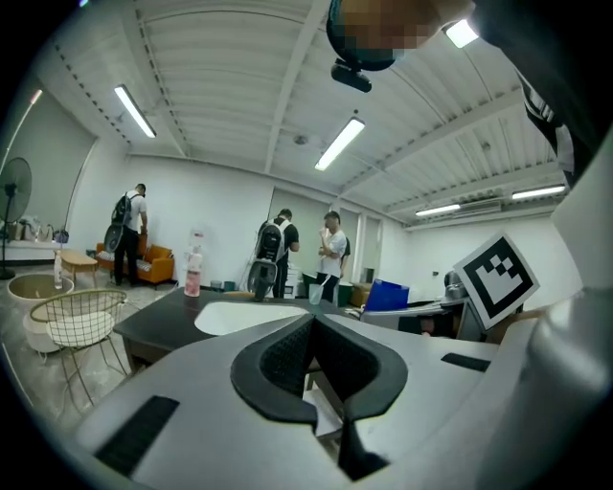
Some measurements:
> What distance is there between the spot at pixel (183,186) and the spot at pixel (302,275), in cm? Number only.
327
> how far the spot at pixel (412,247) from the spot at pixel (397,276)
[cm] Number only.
112
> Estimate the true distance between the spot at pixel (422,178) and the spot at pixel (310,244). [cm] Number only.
287
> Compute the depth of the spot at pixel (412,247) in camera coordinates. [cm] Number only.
429
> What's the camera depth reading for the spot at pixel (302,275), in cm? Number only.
305
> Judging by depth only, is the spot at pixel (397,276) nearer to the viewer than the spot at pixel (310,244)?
nope
